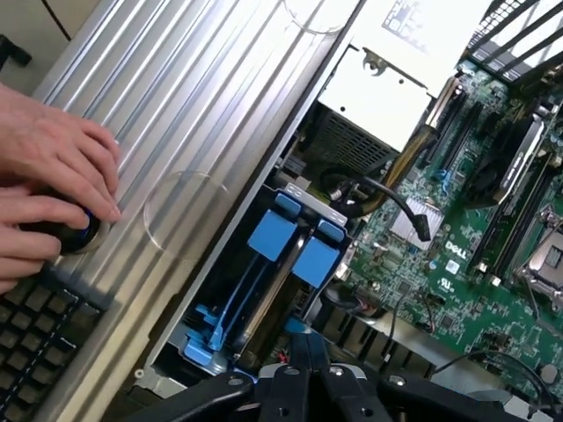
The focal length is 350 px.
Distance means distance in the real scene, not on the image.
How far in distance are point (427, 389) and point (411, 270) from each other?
11.50 inches

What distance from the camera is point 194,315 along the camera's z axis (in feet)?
0.815

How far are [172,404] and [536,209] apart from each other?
42.8cm

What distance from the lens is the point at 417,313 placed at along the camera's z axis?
36.2 centimetres

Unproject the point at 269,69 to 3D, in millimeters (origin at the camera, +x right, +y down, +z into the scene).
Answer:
(-13, -166, 391)

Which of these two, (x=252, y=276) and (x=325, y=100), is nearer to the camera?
(x=325, y=100)

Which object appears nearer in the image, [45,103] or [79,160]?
[79,160]

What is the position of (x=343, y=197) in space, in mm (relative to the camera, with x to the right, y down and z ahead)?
(67, -19, 368)

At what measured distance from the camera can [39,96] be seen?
0.363 m

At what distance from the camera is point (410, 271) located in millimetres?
364

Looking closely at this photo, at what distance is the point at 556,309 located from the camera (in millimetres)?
376

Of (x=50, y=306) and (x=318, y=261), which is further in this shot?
(x=50, y=306)

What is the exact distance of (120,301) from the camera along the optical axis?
0.357 metres

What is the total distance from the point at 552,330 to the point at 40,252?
46.3cm

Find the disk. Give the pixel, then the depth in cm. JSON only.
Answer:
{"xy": [280, 274], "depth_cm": 22.1}

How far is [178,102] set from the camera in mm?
379

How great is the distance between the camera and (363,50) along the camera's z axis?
0.219 metres

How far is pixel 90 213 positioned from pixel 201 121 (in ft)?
0.484
